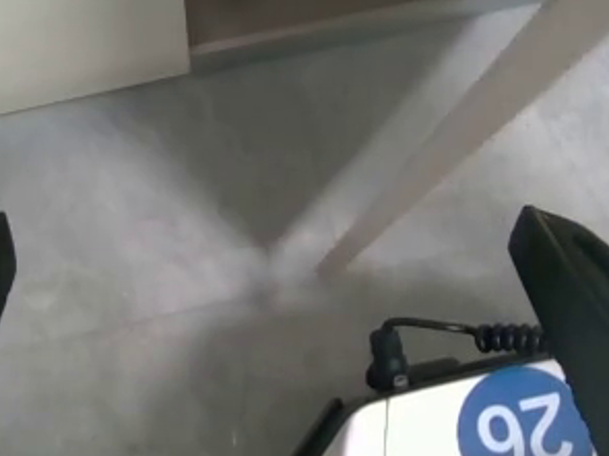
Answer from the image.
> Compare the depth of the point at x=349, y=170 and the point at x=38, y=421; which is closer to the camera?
point at x=38, y=421
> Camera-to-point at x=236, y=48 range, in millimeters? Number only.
721
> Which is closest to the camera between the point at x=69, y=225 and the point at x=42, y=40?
point at x=42, y=40
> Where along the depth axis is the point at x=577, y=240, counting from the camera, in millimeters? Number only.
158
